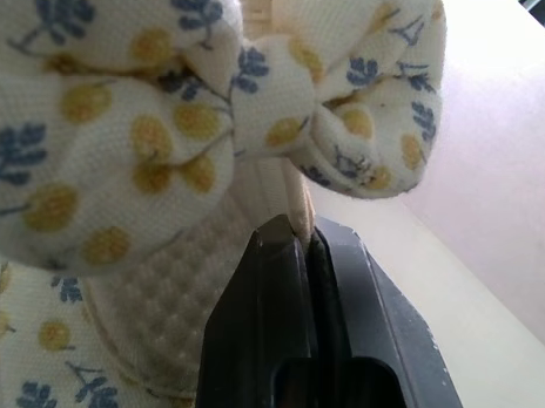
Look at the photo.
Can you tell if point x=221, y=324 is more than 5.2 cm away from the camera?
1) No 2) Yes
2)
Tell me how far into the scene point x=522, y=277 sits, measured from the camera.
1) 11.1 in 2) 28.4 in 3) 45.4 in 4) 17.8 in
1)
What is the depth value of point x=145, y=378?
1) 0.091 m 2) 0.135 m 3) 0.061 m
1)
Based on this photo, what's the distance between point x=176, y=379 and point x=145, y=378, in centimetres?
0.6 cm
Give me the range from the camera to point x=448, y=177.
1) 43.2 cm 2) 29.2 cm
2)
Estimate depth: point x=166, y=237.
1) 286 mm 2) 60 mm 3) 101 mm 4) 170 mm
2)
